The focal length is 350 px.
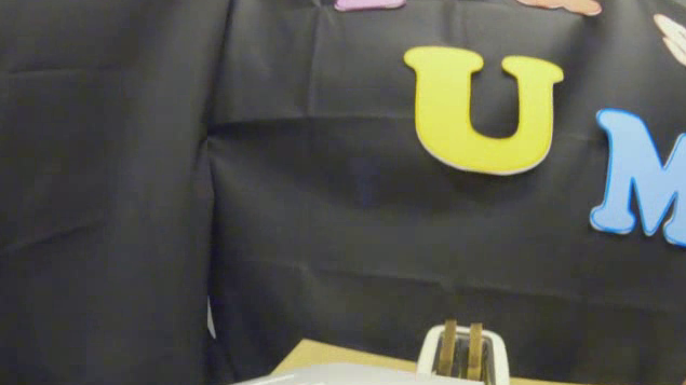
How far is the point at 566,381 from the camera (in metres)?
0.614

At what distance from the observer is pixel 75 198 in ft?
1.844

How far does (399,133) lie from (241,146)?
1.295 feet

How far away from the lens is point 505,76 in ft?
2.210

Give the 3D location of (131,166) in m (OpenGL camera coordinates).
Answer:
(-0.473, 0.096, -0.680)

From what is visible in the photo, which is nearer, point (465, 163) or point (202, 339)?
point (465, 163)

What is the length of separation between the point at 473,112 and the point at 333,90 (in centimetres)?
32.1

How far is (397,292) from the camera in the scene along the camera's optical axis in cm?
76.0

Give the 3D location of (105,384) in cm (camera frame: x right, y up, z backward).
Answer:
(-57.5, -47.3, -54.6)

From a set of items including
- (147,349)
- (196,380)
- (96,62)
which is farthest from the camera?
(196,380)

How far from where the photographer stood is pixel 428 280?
2.418 feet

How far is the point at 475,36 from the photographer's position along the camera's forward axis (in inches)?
27.09

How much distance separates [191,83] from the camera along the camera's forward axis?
809 mm

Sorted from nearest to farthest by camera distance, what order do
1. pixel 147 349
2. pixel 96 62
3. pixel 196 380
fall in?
pixel 96 62 → pixel 147 349 → pixel 196 380

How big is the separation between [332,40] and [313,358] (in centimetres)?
87.7

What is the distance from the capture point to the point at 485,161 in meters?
0.694

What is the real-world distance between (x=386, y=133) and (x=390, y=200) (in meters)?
0.171

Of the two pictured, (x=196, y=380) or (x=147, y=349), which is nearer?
(x=147, y=349)

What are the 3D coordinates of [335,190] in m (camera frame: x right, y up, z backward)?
(-0.017, 0.006, -0.794)

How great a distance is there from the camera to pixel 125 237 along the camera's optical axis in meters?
0.662

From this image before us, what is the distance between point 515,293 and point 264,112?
0.774 m

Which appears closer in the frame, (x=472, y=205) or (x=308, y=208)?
(x=472, y=205)

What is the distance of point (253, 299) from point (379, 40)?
82.7 centimetres
